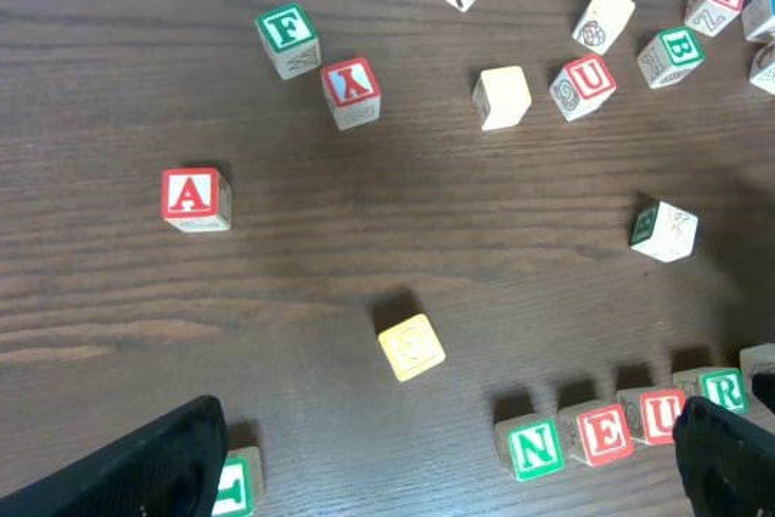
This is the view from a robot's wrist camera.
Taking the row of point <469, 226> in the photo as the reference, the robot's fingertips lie below it.
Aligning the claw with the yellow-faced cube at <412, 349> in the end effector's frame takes 1 in left and 4 in down.
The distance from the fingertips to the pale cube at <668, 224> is 11 in.
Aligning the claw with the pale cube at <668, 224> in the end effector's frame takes 6 in right and 2 in down.
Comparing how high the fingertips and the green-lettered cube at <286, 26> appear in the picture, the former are lower.
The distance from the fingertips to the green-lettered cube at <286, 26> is 11 in.
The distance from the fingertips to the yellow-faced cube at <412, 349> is 7 in.
